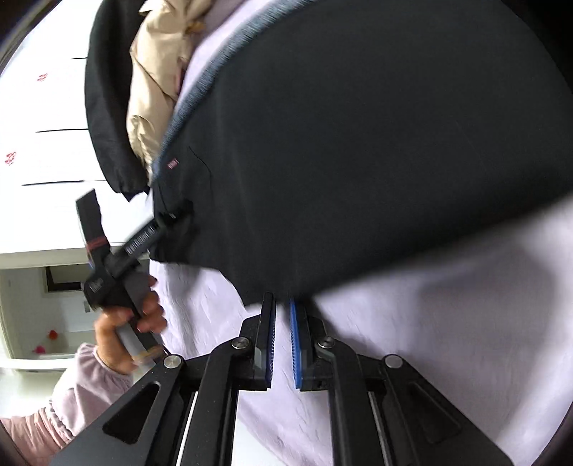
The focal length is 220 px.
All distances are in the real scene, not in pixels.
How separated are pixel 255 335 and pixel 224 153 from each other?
0.152 meters

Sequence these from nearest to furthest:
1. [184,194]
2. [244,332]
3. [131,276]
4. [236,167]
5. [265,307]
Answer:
[244,332], [265,307], [236,167], [131,276], [184,194]

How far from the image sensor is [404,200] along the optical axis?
80 millimetres

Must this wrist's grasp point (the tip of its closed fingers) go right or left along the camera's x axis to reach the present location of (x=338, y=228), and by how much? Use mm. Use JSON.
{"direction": "right", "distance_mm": 28}

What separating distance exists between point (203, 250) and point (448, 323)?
0.220m

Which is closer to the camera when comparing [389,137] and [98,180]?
[389,137]

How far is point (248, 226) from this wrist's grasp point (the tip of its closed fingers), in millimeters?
64

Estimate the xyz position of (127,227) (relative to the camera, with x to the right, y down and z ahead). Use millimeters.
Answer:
(-884, -97, 1043)

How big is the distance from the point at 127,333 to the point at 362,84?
27.5 centimetres

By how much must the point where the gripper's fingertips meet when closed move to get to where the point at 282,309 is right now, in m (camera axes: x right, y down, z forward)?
(0.000, 0.005, 0.006)

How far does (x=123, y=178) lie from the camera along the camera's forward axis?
378mm

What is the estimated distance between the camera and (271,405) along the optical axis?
0.132 metres

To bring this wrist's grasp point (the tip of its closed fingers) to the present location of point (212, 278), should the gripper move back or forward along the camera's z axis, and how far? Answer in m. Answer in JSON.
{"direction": "forward", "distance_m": 0.084}

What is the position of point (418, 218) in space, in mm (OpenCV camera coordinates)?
(56, -11, 77)

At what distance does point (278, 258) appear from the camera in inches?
5.52

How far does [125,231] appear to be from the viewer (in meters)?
1.040

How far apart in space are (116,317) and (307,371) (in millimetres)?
194

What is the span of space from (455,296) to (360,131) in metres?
0.083

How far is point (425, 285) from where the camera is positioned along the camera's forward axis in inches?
2.67

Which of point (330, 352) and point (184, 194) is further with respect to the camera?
point (184, 194)

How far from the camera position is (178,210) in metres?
0.232

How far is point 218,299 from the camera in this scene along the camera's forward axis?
207 mm

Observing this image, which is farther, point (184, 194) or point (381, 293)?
point (184, 194)

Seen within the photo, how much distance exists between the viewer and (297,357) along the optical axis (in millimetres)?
81

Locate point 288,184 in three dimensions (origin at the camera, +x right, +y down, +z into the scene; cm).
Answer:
(0.5, -3.6, 12.9)

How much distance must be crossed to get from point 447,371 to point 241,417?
0.655 ft

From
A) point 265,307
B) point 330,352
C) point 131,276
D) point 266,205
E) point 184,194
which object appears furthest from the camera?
point 184,194
